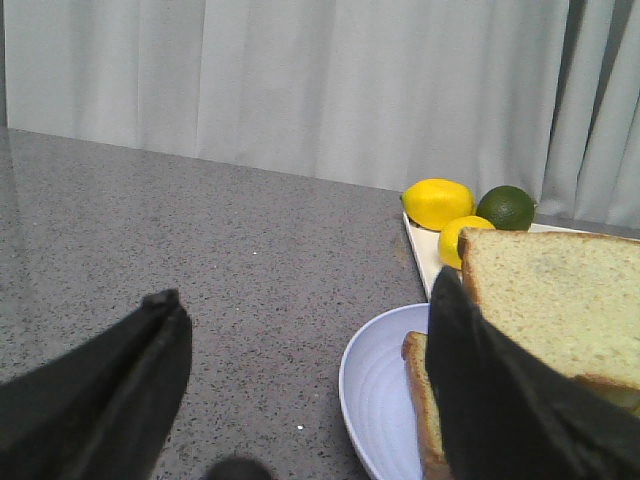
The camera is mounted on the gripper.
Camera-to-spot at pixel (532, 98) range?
0.683 meters
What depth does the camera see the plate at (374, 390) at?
0.330 meters
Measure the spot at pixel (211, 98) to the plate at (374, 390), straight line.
0.518 meters
